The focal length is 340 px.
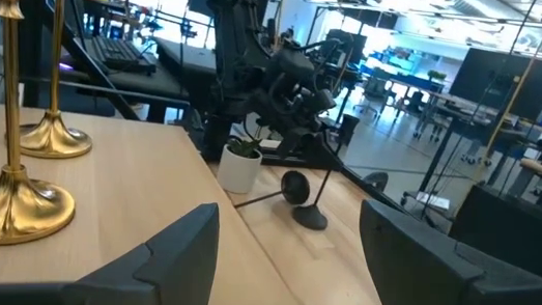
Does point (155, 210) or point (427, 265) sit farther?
point (155, 210)

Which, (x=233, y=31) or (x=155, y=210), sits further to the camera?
(x=233, y=31)

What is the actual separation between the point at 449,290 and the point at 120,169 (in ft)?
0.92

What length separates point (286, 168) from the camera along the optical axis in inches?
33.66

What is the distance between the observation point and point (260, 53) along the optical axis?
0.66 m

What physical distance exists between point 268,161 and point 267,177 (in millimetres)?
86

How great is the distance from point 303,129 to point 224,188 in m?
0.21

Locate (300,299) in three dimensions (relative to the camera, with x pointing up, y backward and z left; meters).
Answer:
(-0.186, -0.424, -0.036)

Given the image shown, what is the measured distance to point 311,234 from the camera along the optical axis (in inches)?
23.00

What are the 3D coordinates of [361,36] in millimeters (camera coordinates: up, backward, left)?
(1627, -4776, -1266)

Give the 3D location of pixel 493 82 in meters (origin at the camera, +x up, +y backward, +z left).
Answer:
(0.567, -2.765, -1.807)

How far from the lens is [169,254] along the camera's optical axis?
68mm

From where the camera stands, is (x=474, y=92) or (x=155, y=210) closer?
(x=155, y=210)

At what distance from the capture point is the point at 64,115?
36.7cm

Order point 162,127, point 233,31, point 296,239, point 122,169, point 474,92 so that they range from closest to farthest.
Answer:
point 122,169
point 162,127
point 296,239
point 233,31
point 474,92

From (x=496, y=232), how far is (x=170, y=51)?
2.60 meters

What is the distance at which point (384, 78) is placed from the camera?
4.73m

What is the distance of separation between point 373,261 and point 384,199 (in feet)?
2.52

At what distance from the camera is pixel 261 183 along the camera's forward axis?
2.380 ft

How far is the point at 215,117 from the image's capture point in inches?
28.07

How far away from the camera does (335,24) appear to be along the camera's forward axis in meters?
4.70

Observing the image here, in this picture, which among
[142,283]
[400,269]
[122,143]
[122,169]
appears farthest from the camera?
[122,143]

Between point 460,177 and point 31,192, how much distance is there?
4.00 metres
